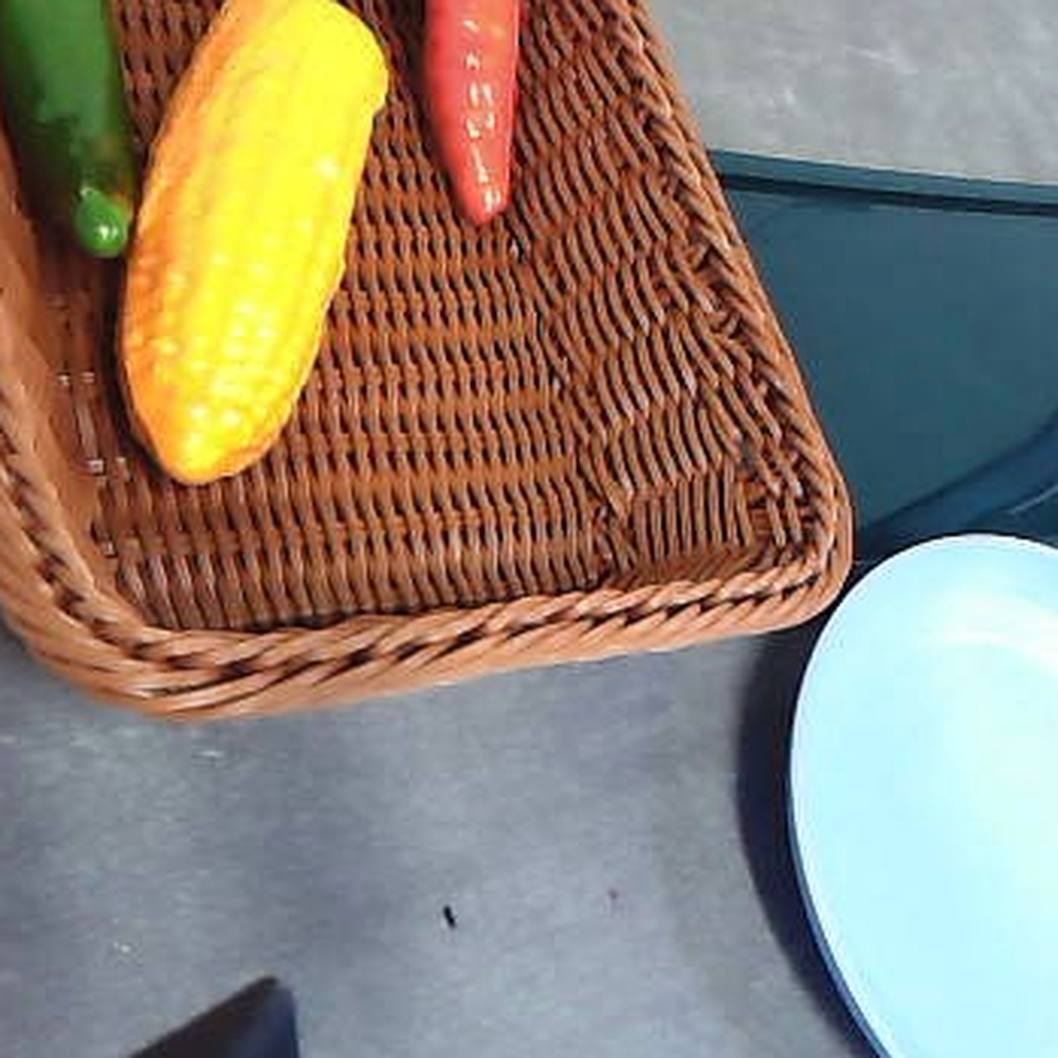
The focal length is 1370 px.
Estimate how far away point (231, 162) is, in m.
0.306
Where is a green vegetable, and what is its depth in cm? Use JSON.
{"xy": [59, 86], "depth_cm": 31.8}
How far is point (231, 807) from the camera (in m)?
0.311
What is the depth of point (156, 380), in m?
0.289
